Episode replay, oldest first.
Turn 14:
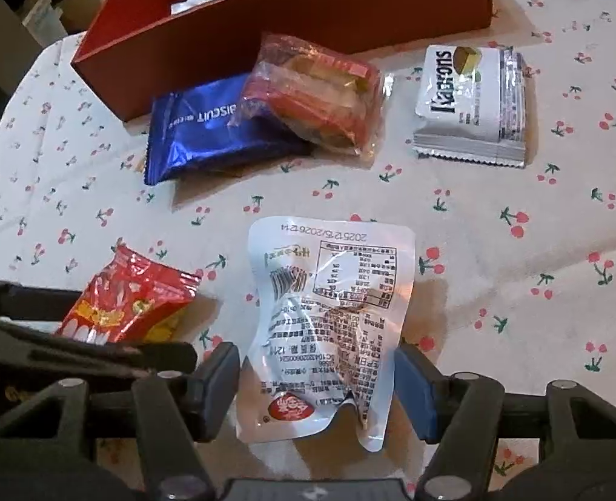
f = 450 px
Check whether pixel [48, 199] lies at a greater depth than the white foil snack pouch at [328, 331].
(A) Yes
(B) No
A
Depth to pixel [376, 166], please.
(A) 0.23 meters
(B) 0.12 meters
A
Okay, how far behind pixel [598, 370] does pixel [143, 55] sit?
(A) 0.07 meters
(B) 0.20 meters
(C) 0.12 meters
C
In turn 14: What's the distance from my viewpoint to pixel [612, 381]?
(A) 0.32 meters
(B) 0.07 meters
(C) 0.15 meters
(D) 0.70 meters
C
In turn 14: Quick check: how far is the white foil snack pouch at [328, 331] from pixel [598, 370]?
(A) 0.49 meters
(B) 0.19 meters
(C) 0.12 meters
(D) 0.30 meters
C
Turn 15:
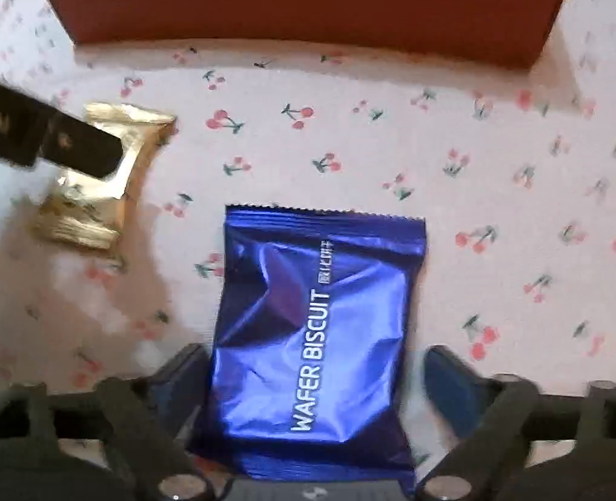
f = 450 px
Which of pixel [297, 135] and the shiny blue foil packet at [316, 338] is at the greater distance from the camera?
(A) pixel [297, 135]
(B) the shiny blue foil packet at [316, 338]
A
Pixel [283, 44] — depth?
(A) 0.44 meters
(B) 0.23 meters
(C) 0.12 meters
B
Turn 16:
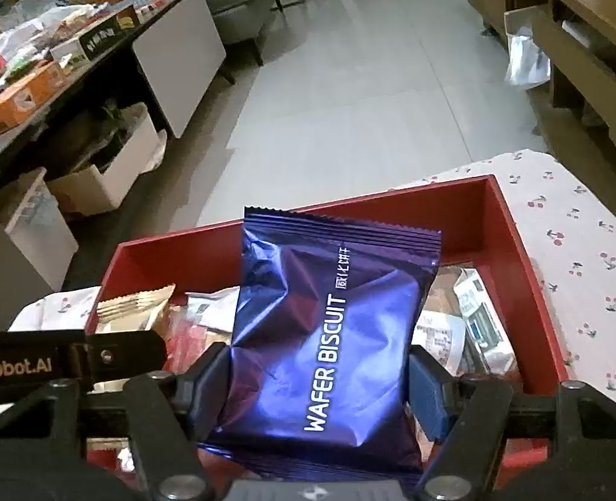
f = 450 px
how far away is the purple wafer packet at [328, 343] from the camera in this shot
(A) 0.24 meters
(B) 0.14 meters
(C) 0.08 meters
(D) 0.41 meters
B
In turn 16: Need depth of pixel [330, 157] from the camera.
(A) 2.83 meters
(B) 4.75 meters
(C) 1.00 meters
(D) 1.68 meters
C
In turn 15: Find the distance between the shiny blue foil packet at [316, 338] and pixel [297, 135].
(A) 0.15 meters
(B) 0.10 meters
B
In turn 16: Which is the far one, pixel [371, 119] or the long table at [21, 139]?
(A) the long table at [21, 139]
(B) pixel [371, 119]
B
